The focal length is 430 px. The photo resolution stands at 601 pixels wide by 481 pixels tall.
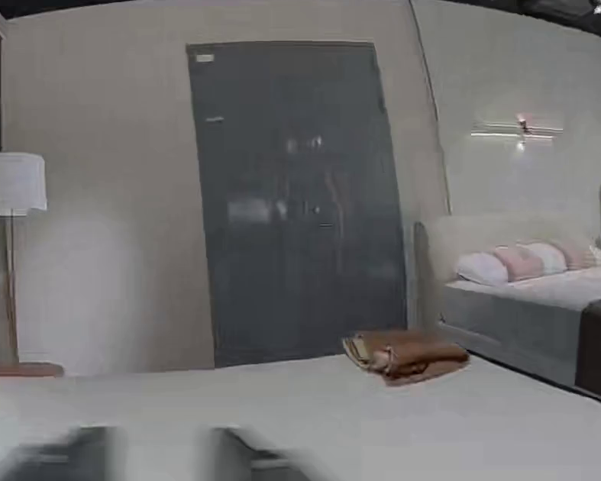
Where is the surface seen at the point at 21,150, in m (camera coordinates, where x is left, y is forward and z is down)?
(1.869, 2.501, -0.646)

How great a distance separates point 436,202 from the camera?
3.355 metres

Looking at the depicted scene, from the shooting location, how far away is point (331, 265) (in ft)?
10.230

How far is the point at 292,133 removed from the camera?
3049mm

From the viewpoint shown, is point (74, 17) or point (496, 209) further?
point (496, 209)

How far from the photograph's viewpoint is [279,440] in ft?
2.583

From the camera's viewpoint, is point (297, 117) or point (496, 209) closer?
point (297, 117)

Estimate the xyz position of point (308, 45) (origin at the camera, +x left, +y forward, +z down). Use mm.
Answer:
(-128, 3106, -1453)

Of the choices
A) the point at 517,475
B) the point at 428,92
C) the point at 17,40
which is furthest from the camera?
the point at 428,92

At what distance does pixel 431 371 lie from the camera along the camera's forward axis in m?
1.097

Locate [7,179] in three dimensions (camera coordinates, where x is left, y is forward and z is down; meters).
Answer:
(1.421, 1.781, -0.322)

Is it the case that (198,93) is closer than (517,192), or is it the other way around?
(198,93)

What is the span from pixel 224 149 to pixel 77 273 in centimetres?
131.7

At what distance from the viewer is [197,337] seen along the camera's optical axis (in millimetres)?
2822

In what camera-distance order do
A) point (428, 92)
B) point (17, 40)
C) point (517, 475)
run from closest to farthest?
point (517, 475) → point (17, 40) → point (428, 92)

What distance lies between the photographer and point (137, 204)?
8.942 feet

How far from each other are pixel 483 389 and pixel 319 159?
7.667 feet

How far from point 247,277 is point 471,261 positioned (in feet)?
5.141

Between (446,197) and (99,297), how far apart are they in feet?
8.791

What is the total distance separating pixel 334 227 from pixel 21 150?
2.276 meters

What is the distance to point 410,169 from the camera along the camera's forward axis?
3.299 meters

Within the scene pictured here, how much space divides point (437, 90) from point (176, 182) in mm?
2213

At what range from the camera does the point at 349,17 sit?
3.205 m
